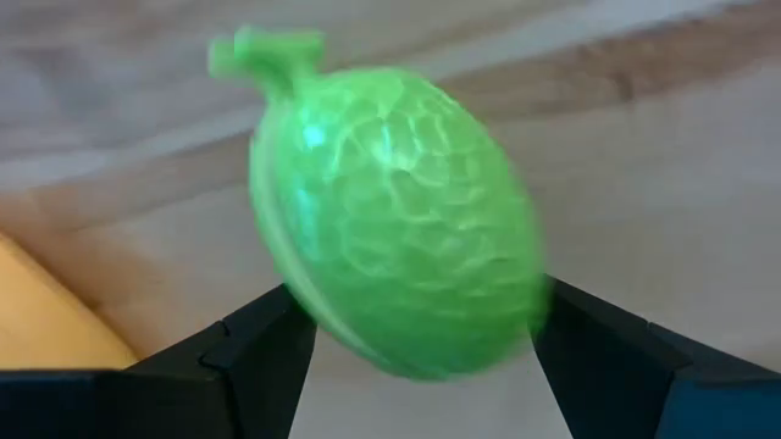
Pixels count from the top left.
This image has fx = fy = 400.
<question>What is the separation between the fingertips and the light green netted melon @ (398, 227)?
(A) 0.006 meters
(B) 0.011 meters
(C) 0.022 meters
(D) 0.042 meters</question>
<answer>D</answer>
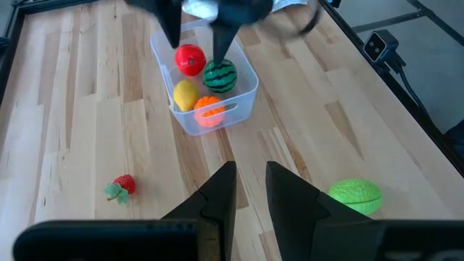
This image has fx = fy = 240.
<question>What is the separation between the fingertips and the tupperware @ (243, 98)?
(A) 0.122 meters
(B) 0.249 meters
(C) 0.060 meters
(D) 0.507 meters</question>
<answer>B</answer>
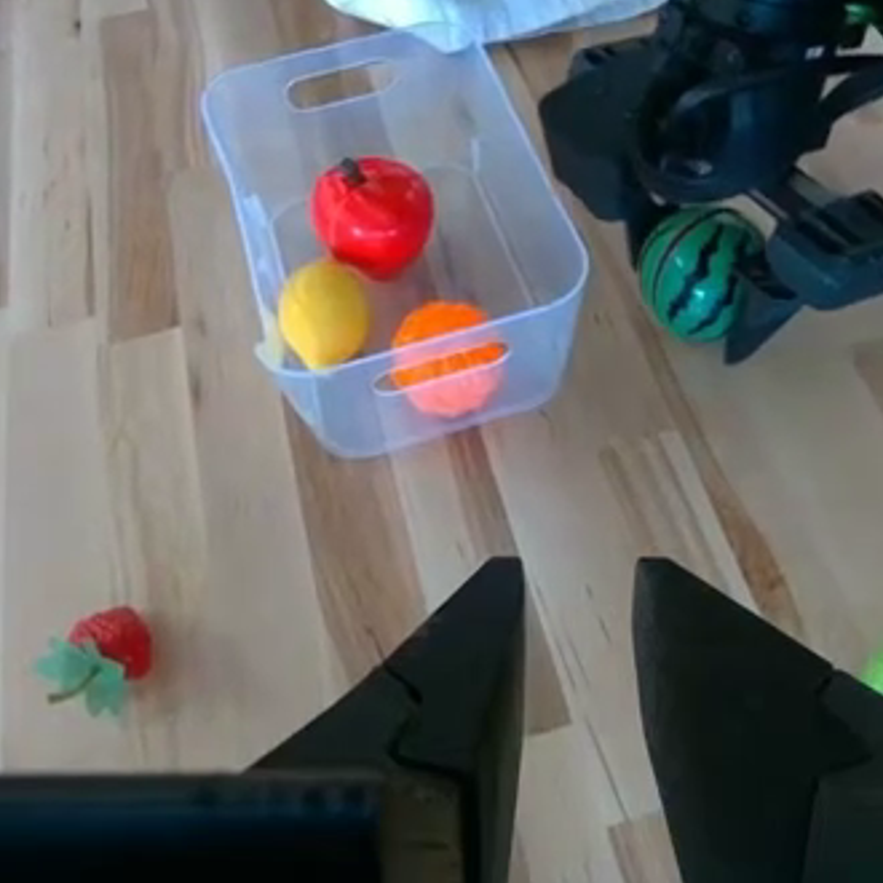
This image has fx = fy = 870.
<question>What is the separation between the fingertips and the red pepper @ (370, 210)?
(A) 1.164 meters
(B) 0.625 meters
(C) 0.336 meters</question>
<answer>C</answer>
